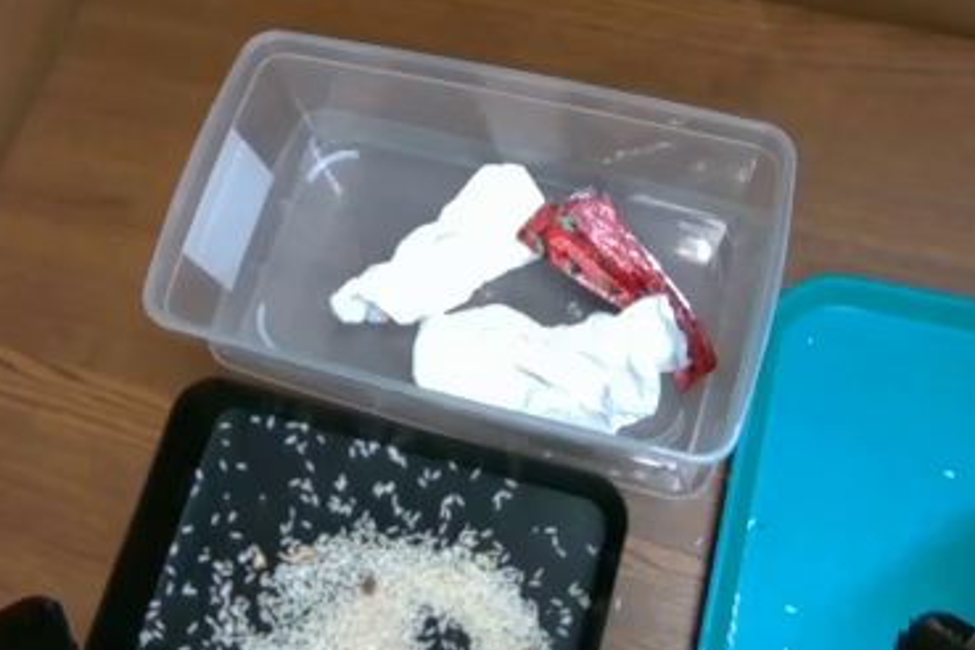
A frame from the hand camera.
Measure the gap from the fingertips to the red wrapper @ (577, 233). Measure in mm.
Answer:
430 millimeters
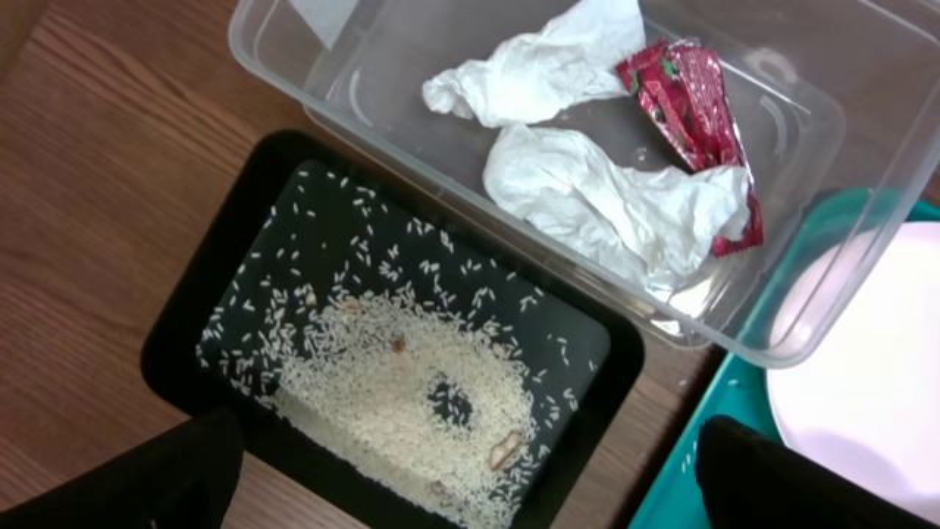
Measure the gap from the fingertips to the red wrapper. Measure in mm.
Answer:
264 millimeters
